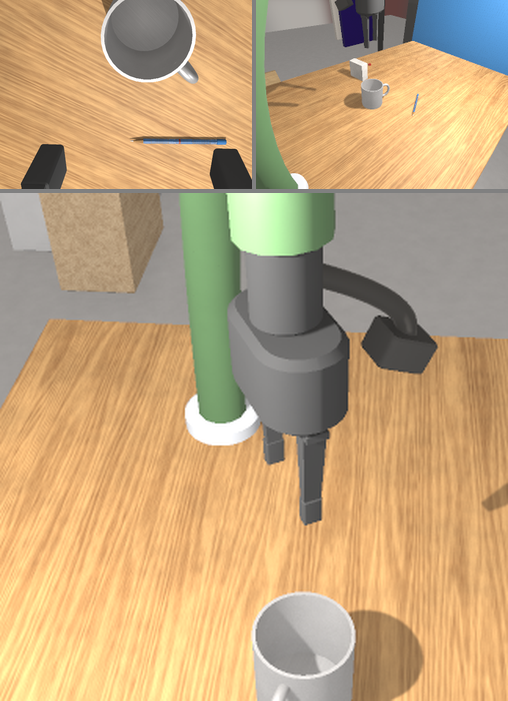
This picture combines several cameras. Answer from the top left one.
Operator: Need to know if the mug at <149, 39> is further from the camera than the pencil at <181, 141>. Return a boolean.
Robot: False
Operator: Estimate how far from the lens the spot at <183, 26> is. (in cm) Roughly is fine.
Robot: The spot at <183, 26> sits about 29 centimetres away.
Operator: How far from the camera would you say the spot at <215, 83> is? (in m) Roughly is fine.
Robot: About 0.36 metres.
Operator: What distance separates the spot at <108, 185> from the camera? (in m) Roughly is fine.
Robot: Its depth is about 0.45 metres.
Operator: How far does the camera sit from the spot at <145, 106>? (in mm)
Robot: 382 millimetres.
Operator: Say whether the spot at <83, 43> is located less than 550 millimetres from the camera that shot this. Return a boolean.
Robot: True
